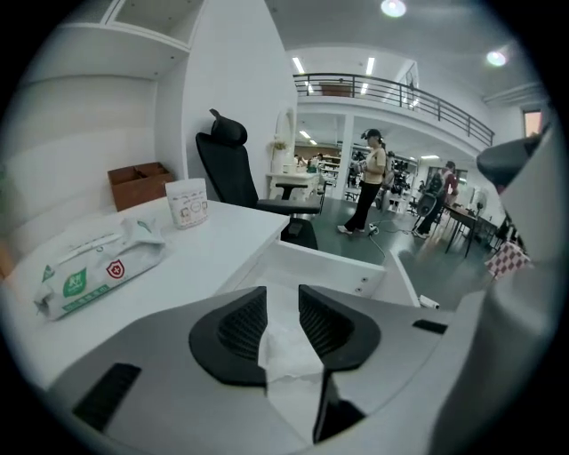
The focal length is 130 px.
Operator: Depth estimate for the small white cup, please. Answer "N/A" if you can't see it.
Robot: 0.7 ft
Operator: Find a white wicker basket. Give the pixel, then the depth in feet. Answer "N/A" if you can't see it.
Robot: N/A
